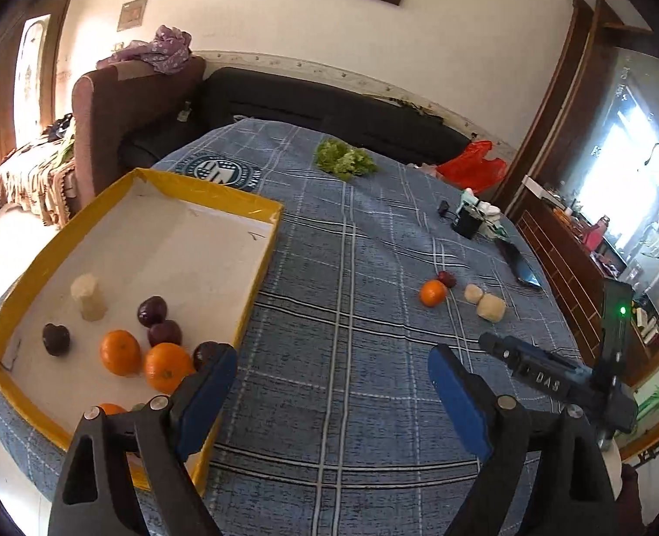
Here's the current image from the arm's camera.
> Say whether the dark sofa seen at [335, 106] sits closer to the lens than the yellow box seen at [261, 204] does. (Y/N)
N
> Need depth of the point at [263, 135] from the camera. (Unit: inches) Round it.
23in
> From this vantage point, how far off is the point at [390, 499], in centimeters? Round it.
14cm
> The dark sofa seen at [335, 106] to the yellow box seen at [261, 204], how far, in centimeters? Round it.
133cm
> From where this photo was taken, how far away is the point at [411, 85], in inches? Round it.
54in
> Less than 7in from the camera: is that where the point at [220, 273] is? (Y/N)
N
